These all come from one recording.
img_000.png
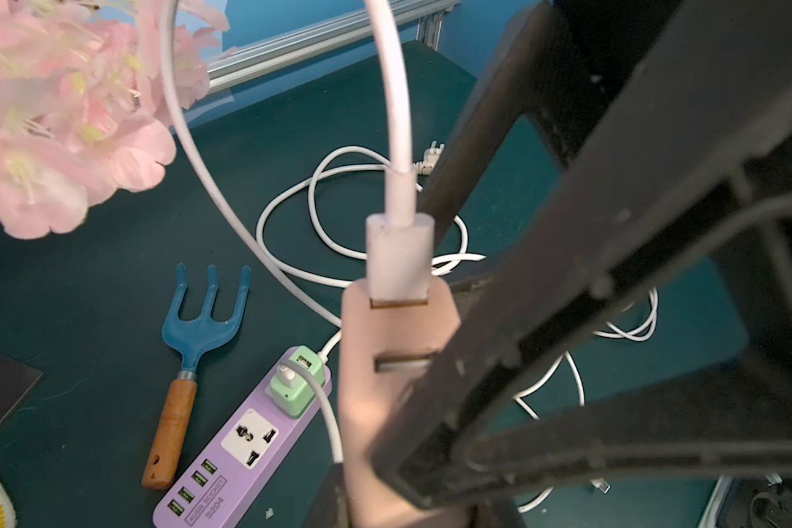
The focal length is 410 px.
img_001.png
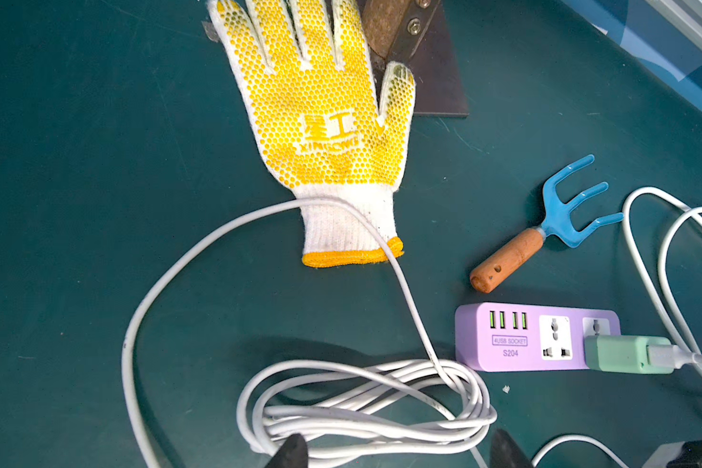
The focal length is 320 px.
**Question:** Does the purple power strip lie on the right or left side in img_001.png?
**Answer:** Right

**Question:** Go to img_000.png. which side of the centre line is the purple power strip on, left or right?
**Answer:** Left

